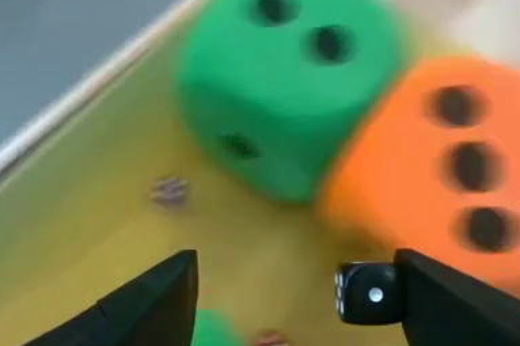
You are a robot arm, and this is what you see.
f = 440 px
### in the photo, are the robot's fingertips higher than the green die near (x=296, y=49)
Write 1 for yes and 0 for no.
0.

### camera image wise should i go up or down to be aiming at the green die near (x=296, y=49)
Direction: up.

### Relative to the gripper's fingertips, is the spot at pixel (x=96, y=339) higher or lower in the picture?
In the picture, the spot at pixel (x=96, y=339) appears lower than the gripper's fingertips.

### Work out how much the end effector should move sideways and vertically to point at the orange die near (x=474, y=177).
That's 6.3 centimeters to the right and 0.8 centimeters up.

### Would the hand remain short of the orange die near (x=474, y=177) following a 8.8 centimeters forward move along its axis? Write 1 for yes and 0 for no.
0

